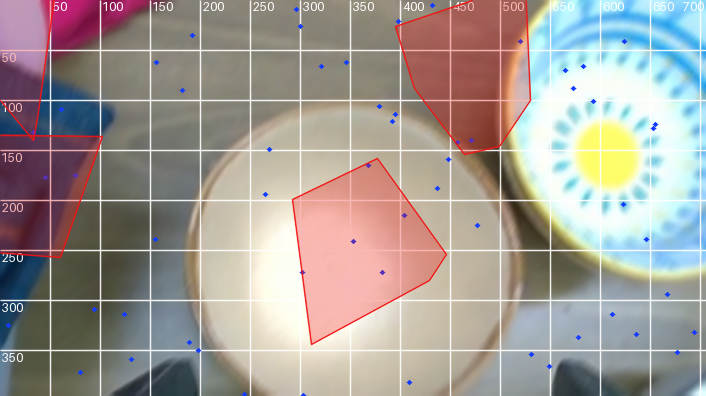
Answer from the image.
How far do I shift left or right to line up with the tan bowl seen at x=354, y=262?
Left 1.5 centimeters

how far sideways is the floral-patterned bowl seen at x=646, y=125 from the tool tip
Right 11.3 centimeters

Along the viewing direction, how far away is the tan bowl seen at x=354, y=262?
About 31.2 centimeters

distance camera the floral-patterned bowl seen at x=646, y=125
About 33.9 centimeters

